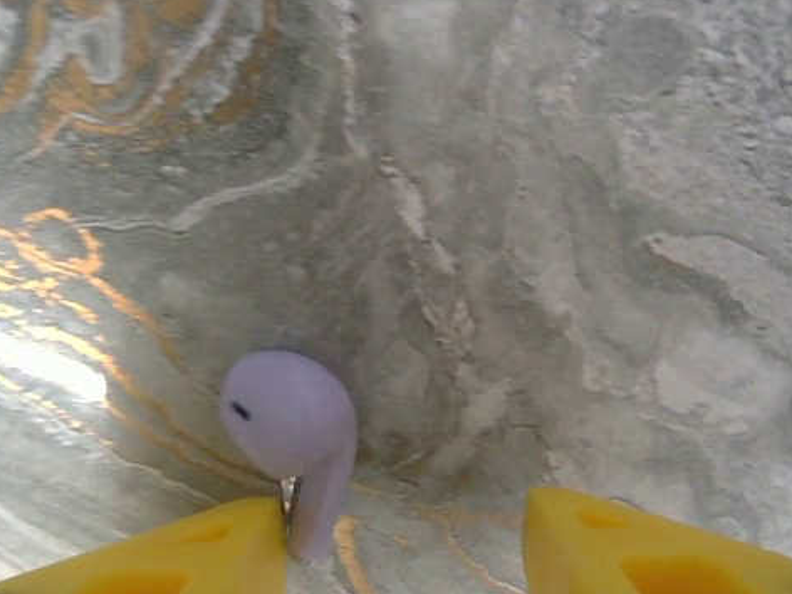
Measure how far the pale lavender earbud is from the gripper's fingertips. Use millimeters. 25
